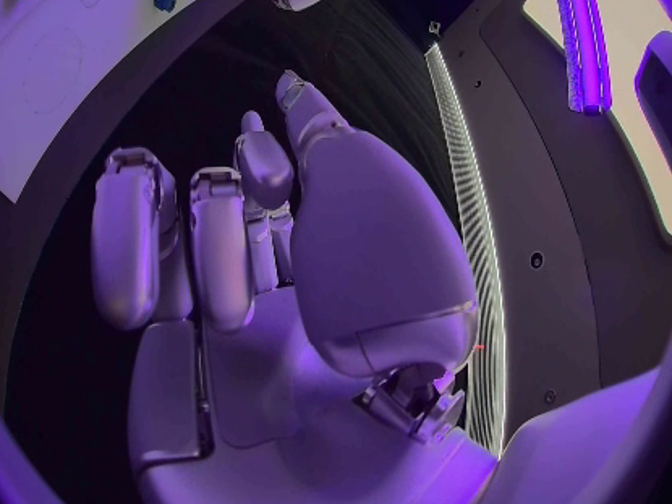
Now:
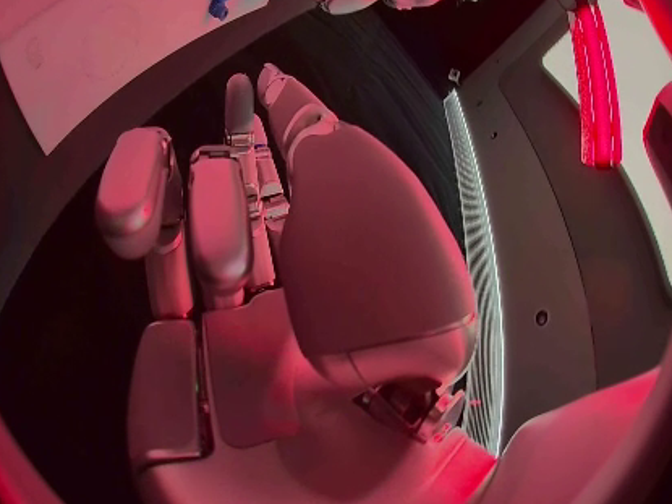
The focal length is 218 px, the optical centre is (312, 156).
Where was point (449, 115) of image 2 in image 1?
[432, 69]
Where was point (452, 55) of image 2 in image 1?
[431, 7]
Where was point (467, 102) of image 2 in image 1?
[449, 54]
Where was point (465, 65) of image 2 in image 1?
[445, 16]
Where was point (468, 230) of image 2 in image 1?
[458, 182]
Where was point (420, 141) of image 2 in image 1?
[403, 98]
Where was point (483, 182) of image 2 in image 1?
[470, 132]
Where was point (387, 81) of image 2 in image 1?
[366, 41]
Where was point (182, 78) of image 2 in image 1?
[140, 80]
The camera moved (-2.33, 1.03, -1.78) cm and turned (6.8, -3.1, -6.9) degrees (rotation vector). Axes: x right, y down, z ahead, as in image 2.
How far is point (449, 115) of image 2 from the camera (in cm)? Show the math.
Same point in image 1: (432, 69)
Lens distortion: too large to triangulate
Depth ≈ 284.0 cm
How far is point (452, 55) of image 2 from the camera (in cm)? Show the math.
Same point in image 1: (431, 7)
Lens distortion: too large to triangulate
Depth ≈ 270.1 cm
